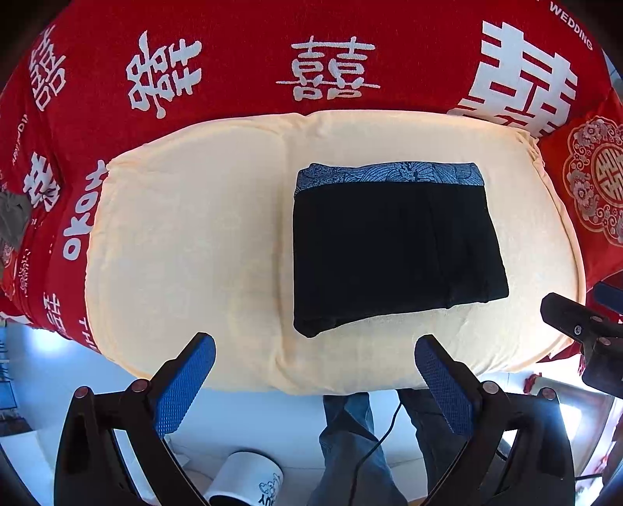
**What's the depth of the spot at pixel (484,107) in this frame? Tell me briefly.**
About 31 cm from the camera.

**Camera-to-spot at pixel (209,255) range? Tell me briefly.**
Roughly 33 cm.

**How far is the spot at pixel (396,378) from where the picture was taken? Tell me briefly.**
The camera is 29 cm from the spot at pixel (396,378).

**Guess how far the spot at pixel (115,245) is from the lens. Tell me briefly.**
I'd estimate 34 cm.

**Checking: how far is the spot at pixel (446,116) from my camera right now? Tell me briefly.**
Maybe 35 cm.

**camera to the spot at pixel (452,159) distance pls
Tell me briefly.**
Close to 33 cm.

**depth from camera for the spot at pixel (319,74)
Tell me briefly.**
Close to 31 cm.

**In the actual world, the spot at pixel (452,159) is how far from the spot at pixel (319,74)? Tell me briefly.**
Around 27 cm, point to point.

